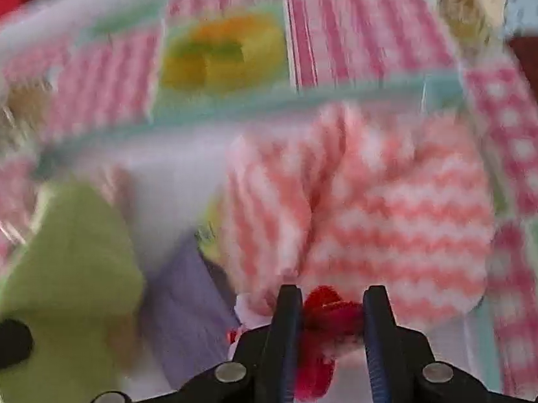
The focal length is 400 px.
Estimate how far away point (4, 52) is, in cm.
40.9
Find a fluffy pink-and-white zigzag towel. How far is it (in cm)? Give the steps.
Position in the image: (383, 202)
Endpoints: (219, 215), (494, 215)
Size in the image = 494 − 219 = 275 px
True size ≈ 14.1 cm
Distance = focal length × true size / size in the image = 400 × 14.1 / 275 = 20.5 cm
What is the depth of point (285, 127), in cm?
26.3
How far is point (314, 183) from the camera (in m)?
0.19
